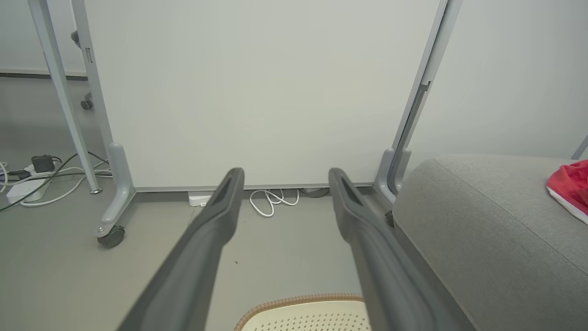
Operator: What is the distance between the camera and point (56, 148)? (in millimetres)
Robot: 1030
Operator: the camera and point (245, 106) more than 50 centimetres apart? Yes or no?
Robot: yes
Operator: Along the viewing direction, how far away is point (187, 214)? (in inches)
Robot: 30.7
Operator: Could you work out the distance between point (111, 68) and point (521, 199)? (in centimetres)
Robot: 100.1
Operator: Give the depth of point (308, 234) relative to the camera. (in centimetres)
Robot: 75.5
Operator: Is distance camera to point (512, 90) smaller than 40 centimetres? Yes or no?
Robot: no
